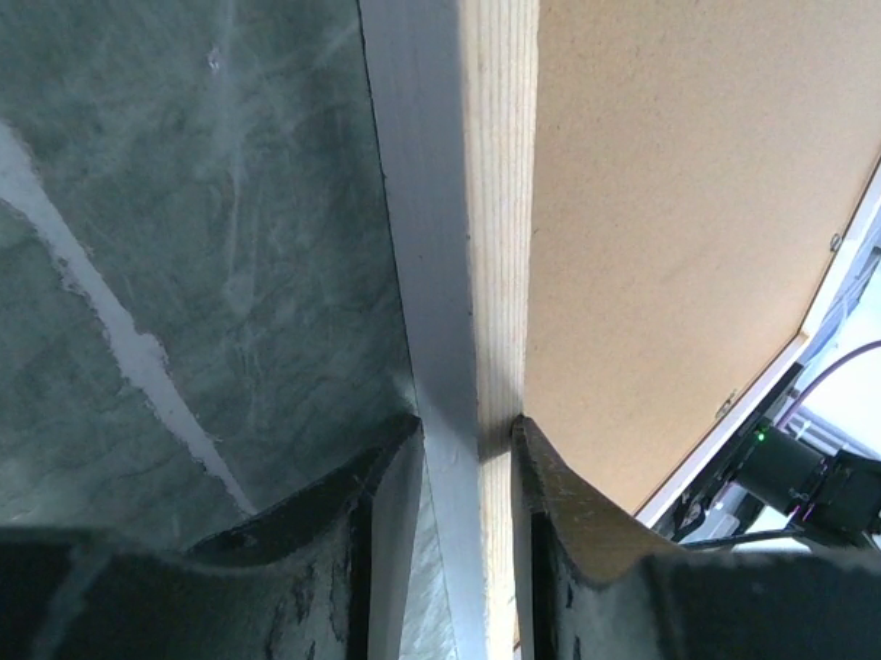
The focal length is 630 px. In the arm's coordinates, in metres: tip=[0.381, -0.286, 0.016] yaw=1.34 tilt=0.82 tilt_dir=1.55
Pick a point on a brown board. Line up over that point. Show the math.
Brown board: at (720, 105)
Spot straight below the gripper: (460, 425)
Error right in the image: about 0.105 m
Error up in the image: about 0.048 m
Image right, in the arm's axes = (cos(yaw), sin(yaw)) = (cos(1.34), sin(1.34)) = (0.229, 0.973)
Image up, in the arm's axes = (-sin(yaw), cos(yaw)) = (-0.973, 0.229)
Move = error right * image right + error up * image up = 0.105 * (0.229, 0.973) + 0.048 * (-0.973, 0.229) = (-0.023, 0.113) m
Goal = tip + move = (0.381, -0.286) + (-0.023, 0.113) = (0.358, -0.173) m
Distance to move = sqrt((-0.023)^2 + 0.113^2) = 0.115 m
Lined up before moving (within 0.02 m)? 0.115 >= 0.02, so no
